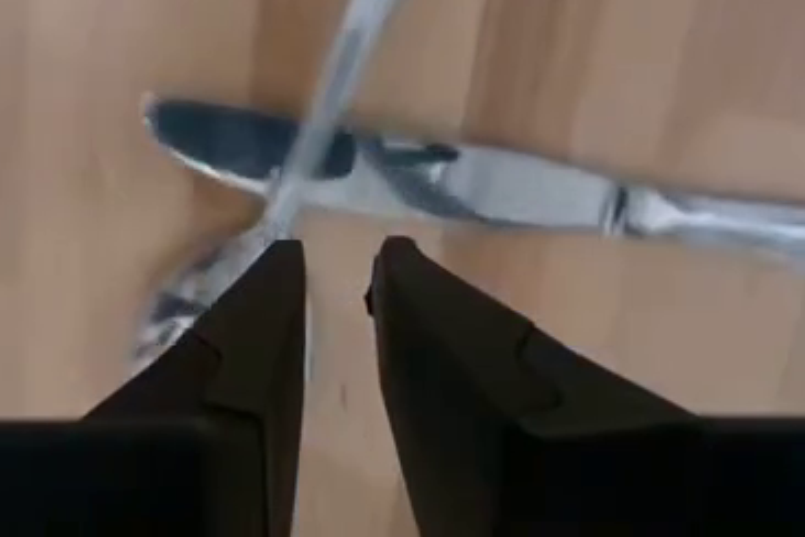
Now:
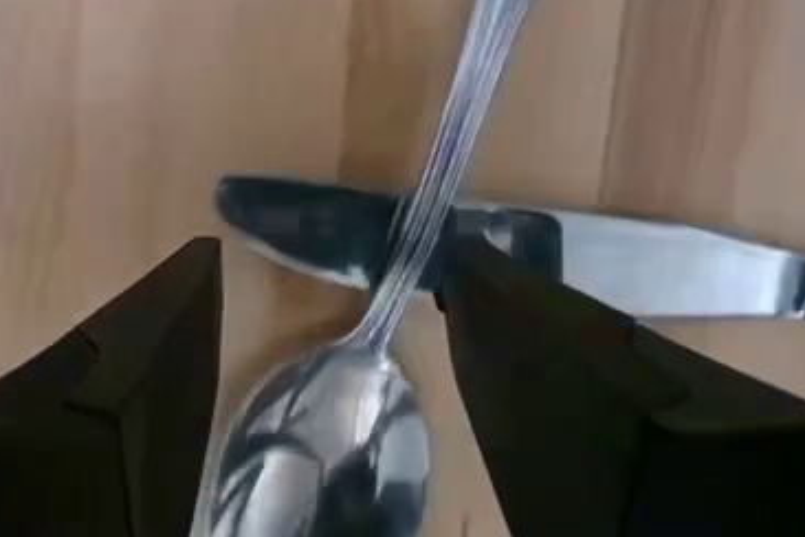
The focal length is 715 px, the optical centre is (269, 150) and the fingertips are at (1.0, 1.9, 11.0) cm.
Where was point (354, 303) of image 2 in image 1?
[255, 207]
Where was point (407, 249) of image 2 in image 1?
[302, 164]
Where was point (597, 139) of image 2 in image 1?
[464, 79]
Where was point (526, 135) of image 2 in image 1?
[405, 71]
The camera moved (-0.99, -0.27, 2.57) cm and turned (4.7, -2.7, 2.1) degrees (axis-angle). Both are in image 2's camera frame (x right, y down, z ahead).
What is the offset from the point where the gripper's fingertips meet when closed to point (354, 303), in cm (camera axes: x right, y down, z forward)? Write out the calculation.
Same point in image 1: (255, 207)
Lens distortion: small
With the camera's turn undone = (255, 207) rotated by (-4.7, 2.7, -2.1) degrees = (292, 266)
Parallax in x = 292 − 354 = -62 px
Pixels from centre = 292 − 269 = 23 px
Depth = (focal length × move right − pixels from centre × move ahead) ÷ parallax = (715 × (-0.99) − 23 × 2.57) ÷ (-62) = (-707.85 − 59.11) ÷ (-62) = -766.96 ÷ (-62) = 12.4 cm
Right of the camera = (x − centre x) × depth ÷ focal length = (354 − 269) × 12.4 ÷ 715 = 1.5 cm
Down from the camera = (y − centre y) × depth ÷ focal length = (303 − 150) × 12.4 ÷ 715 = 2.7 cm
From the fingertips = (right, down, depth) − fingertips = (1.5, 2.7, 12.4) − (1.0, 1.9, 11.0) = (0.5, 0.8, 1.4) cm
Between the fingers? maybe
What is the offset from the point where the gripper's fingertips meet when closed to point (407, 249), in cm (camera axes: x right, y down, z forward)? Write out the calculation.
Same point in image 1: (302, 164)
Lens distortion: small
With the camera's turn undone = (302, 164) rotated by (-4.7, 2.7, -2.1) degrees = (338, 221)
Parallax in x = 338 − 407 = -69 px
Pixels from centre = 338 − 269 = 69 px
Depth = (focal length × move right − pixels from centre × move ahead) ÷ parallax = (715 × (-0.99) − 69 × 2.57) ÷ (-69) = (-707.85 − 177.33) ÷ (-69) = -885.18 ÷ (-69) = 12.8 cm
Right of the camera = (x − centre x) × depth ÷ focal length = (407 − 269) × 12.8 ÷ 715 = 2.5 cm
Down from the camera = (y − centre y) × depth ÷ focal length = (249 − 150) × 12.8 ÷ 715 = 1.8 cm
From the fingertips = (right, down, depth) − fingertips = (2.5, 1.8, 12.8) − (1.0, 1.9, 11.0) = (1.5, -0.1, 1.8) cm
Between the fingers? no
